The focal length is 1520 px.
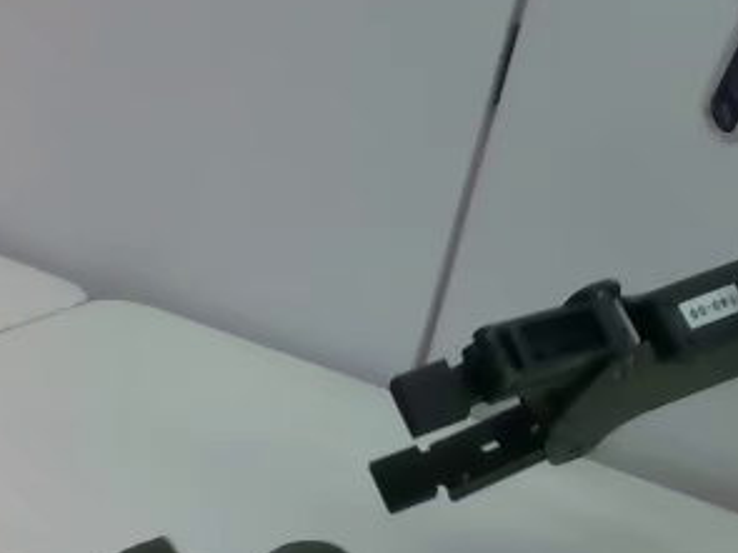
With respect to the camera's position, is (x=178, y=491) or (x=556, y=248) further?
(x=556, y=248)

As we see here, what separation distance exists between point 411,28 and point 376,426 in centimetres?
20.8

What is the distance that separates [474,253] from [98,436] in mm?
243

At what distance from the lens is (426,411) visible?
1.679ft

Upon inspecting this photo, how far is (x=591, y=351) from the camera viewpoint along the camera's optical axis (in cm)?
50.3

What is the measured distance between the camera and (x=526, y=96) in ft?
2.563

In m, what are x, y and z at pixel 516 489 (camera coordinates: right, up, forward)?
(0.070, -0.101, 0.717)

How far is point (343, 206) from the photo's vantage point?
2.699 feet

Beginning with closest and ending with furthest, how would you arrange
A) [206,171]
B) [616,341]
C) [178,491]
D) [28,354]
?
[616,341] → [178,491] → [28,354] → [206,171]

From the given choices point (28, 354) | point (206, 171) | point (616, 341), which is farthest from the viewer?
point (206, 171)

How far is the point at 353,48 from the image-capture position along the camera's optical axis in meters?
0.807

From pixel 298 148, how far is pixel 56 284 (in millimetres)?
157

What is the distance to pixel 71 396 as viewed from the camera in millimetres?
687

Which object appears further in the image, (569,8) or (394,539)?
(569,8)

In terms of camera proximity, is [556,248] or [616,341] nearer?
[616,341]

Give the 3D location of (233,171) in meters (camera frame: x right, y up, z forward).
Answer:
(-0.074, 0.058, 0.838)

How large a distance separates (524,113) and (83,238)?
0.870 ft

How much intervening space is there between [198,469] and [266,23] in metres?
0.279

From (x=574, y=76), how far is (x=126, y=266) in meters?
0.276

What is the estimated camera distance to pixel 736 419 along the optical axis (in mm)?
773

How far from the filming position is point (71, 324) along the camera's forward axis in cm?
78.9

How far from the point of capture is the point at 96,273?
2.863 feet

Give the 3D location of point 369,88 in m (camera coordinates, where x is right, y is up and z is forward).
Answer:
(0.000, 0.099, 0.808)
